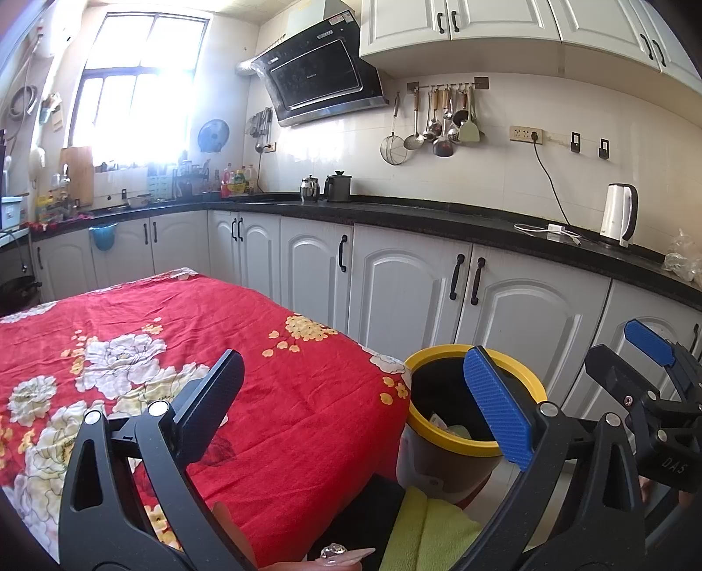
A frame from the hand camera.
Q: The table seen at x=175, y=342 is how far from the camera, in cm?
A: 35.8 cm
Q: The surface at x=345, y=292 is how far from the camera, in cm?
A: 97.0 cm
Q: The surface at x=158, y=208 is how far from the camera, in cm?
A: 132.4 cm
Q: The surface at x=381, y=130 is how far from the camera, in cm?
A: 131.9 cm
Q: The surface at x=345, y=243 is how far from the camera, in cm?
A: 92.0 cm
Q: The surface at x=252, y=247 is how far from the camera, in cm?
A: 131.7 cm
Q: depth of the surface at x=352, y=421
(Unit: cm)
A: 26.5 cm
Q: Report the depth value at the surface at x=223, y=317. (Unit: cm)
A: 45.7 cm
